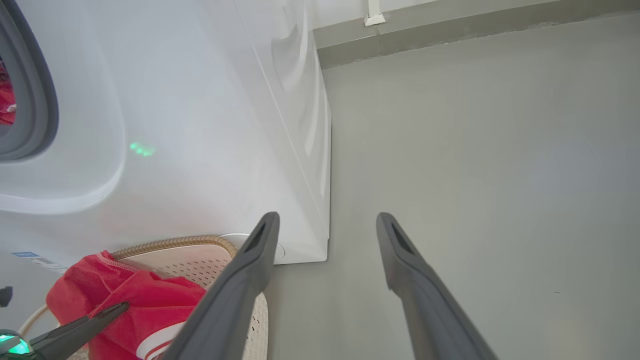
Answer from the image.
The range from the camera to the washing machine @ <200, 125> is 0.186 meters.
Relative to the camera, point <133, 162> sits at a depth of 0.220 meters.
The segment joining the washing machine @ <200, 125> and point <499, 305> has a length of 0.392 meters.
From the lens, point <98, 62> is about 0.158 meters away.
